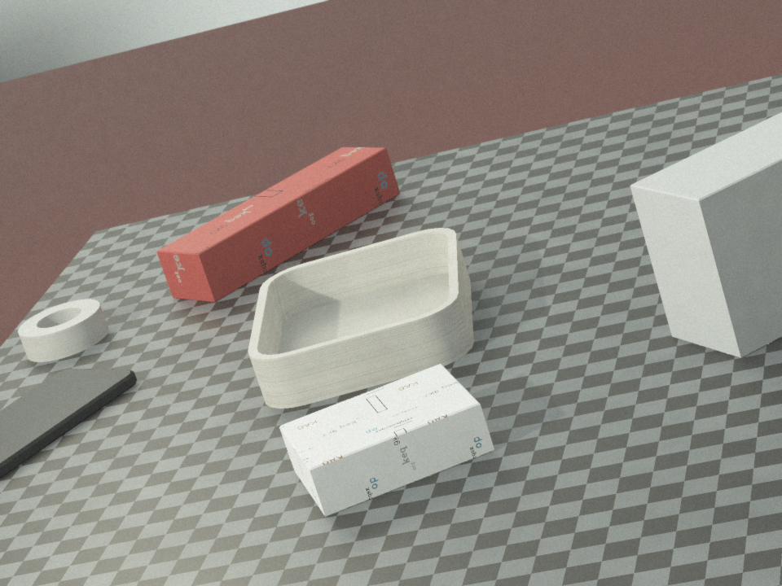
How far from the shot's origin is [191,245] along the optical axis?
1622 millimetres

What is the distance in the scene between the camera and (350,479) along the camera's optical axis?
122.8cm

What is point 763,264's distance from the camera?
1.26 meters

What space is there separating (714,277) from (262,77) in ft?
14.71

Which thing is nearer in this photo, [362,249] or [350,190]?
[362,249]

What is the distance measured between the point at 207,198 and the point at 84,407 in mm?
3388

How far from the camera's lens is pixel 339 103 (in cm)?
523.7

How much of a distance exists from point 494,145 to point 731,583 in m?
0.76

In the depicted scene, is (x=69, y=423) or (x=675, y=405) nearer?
(x=675, y=405)

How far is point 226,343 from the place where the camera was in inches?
60.14

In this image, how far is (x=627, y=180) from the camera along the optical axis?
1.59 metres

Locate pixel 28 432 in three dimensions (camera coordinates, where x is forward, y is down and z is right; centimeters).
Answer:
(145.7, 8.5, -22.1)

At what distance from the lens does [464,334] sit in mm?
1386

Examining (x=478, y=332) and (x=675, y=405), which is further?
(x=478, y=332)

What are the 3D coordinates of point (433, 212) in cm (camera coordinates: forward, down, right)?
(165.3, -5.6, 3.0)

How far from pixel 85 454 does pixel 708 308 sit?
15.36 inches

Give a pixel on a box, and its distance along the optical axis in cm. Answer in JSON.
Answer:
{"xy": [278, 224], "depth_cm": 164.3}

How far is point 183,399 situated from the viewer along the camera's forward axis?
57.29 inches
